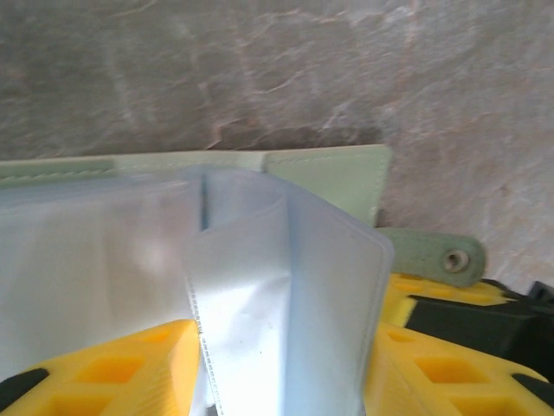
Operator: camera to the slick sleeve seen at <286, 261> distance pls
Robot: 104 millimeters.
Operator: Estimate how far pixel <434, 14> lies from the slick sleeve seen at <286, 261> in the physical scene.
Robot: 113 millimeters.
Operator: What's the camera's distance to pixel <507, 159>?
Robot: 210 millimeters.
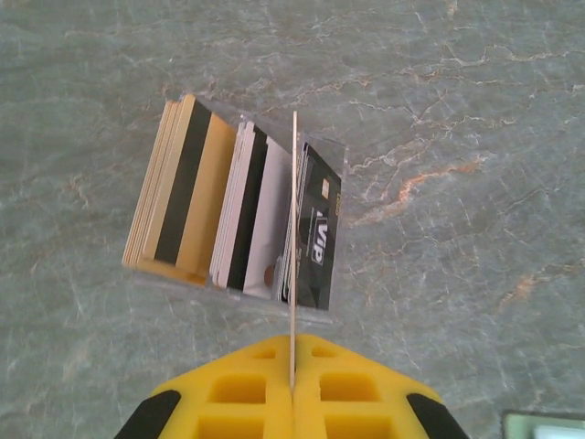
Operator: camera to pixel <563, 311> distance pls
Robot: 267 millimeters.
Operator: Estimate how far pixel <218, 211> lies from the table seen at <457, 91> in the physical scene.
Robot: 239 millimeters.
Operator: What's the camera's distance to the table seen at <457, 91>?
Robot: 307 millimeters.
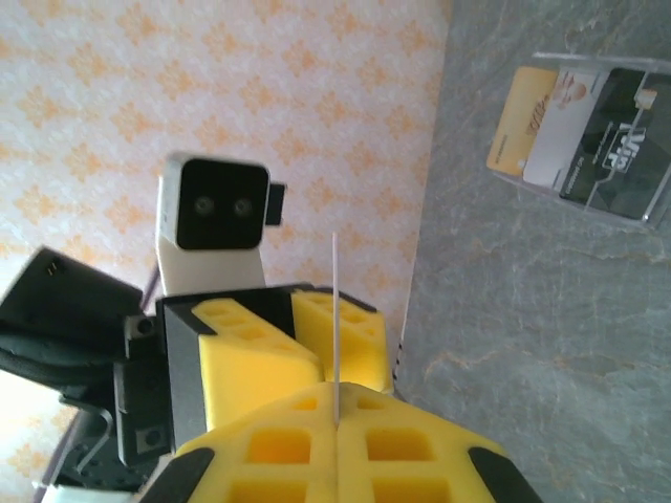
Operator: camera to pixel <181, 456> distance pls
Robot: 61 millimeters.
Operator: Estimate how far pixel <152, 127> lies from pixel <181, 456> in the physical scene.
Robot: 666 millimeters.
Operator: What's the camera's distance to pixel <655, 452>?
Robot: 270 millimeters.
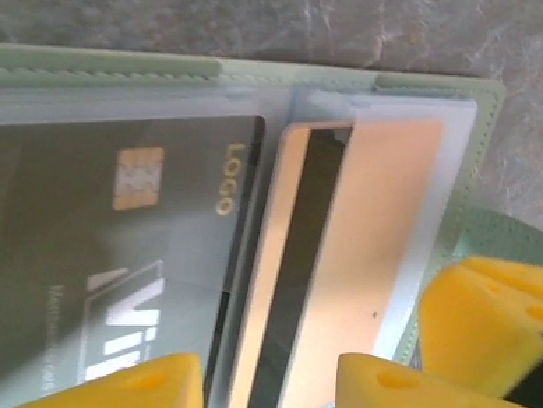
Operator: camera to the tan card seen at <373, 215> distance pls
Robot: 134 millimeters.
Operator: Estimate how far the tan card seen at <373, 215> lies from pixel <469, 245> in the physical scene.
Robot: 71 millimeters.
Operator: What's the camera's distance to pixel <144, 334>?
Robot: 110 millimeters.
